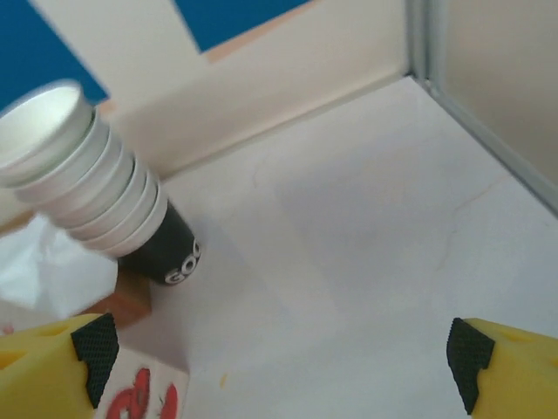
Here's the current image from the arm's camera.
The top paper cup is located 0.214m from the end effector's fingertips.
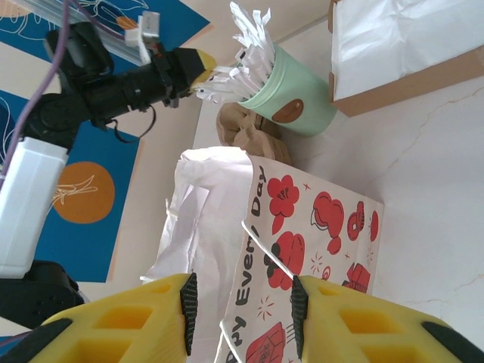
The cardboard box at column 466, row 67 is located 0.401m from the end effector's fingertips.
